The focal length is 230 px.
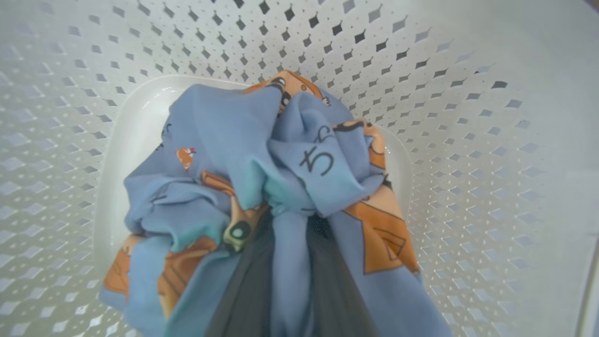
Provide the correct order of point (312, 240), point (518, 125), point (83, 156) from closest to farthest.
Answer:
point (312, 240), point (518, 125), point (83, 156)

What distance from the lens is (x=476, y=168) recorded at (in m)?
0.142

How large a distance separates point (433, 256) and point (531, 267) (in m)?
0.064

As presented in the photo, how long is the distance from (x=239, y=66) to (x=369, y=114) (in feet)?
0.346

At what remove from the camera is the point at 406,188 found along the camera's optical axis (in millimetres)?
191

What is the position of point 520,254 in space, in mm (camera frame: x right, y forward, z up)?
(119, 116, -50)

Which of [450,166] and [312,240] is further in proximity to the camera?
[450,166]

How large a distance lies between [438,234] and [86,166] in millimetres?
257

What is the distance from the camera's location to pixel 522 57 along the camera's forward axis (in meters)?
0.094

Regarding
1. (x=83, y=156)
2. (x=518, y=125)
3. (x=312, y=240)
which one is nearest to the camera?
(x=312, y=240)

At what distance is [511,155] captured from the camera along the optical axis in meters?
0.120

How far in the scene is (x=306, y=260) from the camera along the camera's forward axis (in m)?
0.074

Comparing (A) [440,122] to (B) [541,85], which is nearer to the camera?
(B) [541,85]

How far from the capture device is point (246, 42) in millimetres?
135

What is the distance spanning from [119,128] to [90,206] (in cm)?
6.0

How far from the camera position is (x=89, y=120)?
14.9 centimetres

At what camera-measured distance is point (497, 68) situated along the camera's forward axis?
0.104 m

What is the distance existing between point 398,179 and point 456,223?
5.3 cm

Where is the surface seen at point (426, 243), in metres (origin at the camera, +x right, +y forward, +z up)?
(0.100, 0.175, -0.065)

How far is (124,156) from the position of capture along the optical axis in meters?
0.173

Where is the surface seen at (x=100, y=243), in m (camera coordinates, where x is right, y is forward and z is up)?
(-0.144, 0.162, -0.061)

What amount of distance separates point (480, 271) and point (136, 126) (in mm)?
259

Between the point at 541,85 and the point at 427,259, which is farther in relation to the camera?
the point at 427,259
